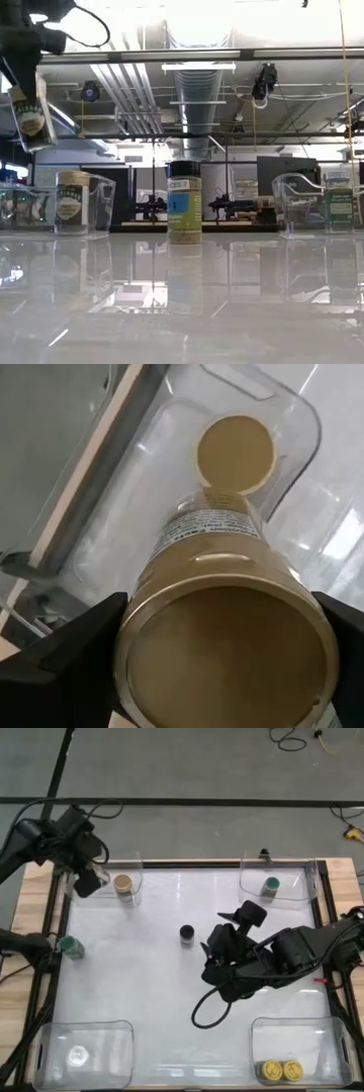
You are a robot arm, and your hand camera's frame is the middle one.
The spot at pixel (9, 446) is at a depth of 1358 mm.
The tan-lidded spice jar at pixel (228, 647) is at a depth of 84 mm.
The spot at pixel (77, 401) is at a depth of 1295 mm.
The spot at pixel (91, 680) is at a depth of 72 mm.
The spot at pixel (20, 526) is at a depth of 1368 mm.
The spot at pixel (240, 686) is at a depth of 87 mm.
